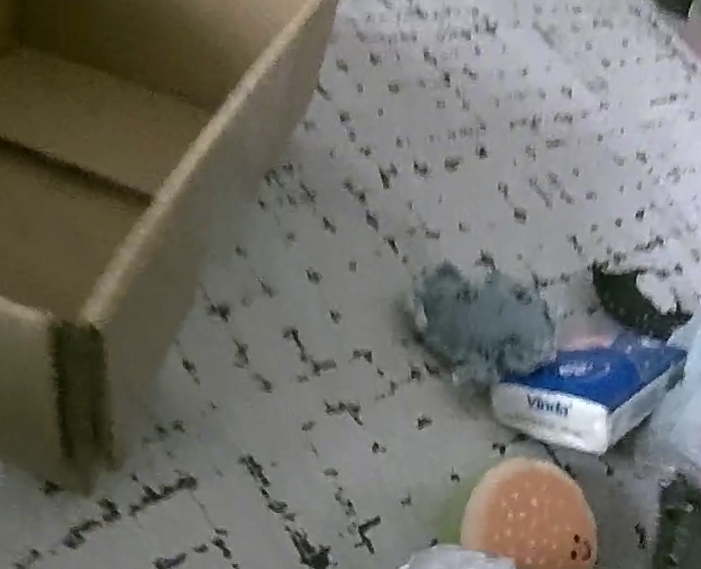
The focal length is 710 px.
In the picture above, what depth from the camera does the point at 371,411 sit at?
25.6 centimetres

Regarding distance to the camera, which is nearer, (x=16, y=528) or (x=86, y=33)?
(x=16, y=528)

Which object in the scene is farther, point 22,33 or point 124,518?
point 22,33

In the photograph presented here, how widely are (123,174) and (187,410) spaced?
10.6cm

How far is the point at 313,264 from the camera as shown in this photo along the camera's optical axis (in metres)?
0.295

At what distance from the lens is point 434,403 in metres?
0.266

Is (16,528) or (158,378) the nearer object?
(16,528)

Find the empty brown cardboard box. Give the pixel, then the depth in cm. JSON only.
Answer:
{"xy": [212, 168], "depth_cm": 18.9}

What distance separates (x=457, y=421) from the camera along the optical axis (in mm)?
264

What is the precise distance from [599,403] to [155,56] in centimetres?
24.1

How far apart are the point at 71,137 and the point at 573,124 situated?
293 mm

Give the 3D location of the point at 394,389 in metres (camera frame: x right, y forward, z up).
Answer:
(0.017, 0.268, -0.040)

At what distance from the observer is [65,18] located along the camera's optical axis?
30.1cm

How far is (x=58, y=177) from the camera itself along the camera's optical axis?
10.75 inches

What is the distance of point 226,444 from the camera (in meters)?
0.233

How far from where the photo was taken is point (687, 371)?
0.253 metres

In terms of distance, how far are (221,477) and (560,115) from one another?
0.314m

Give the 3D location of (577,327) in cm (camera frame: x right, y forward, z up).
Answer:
(10.8, 32.7, -1.9)
